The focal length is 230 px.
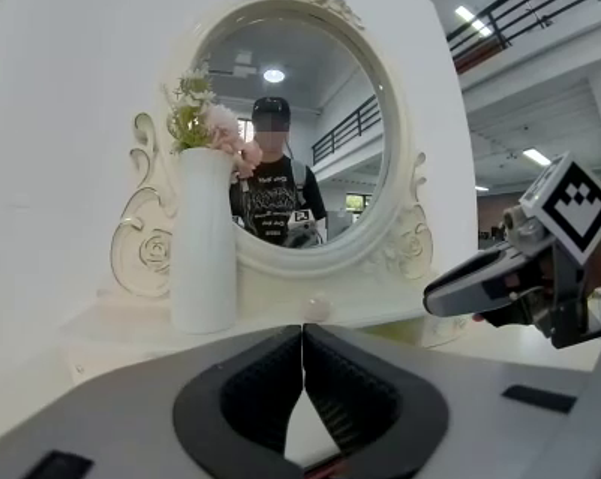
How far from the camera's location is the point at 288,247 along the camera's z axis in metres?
0.412

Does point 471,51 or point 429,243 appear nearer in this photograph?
point 429,243

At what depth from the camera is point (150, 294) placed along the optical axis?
0.320 meters

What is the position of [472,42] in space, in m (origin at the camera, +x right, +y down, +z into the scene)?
(2.157, -2.410, 1.782)

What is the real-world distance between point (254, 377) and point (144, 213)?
1.137ft

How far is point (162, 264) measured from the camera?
1.047 feet

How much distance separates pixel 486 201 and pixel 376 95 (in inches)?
222.82

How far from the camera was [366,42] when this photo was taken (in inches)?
16.71

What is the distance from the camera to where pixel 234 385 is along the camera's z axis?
0.212 ft

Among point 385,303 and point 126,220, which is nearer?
point 126,220

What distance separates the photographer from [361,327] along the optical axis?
1.079ft

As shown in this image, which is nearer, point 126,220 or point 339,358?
point 339,358

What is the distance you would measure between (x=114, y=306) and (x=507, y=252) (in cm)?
52.0

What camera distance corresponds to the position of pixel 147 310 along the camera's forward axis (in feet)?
1.018

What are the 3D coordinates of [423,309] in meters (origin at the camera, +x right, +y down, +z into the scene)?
(0.218, 0.127, 0.369)

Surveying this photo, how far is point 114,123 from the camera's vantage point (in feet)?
0.942

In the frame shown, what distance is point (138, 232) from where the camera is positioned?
31.3 centimetres

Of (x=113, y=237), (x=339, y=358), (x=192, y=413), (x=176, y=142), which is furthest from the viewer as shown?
(x=113, y=237)

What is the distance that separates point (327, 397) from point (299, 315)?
0.259m

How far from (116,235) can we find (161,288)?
11.1cm

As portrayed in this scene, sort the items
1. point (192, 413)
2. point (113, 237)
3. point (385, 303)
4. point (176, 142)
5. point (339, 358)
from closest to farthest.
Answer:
point (192, 413) < point (339, 358) < point (176, 142) < point (113, 237) < point (385, 303)

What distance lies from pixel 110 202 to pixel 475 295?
48.8 cm

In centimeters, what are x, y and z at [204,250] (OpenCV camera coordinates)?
(-11.7, 1.5, 26.5)
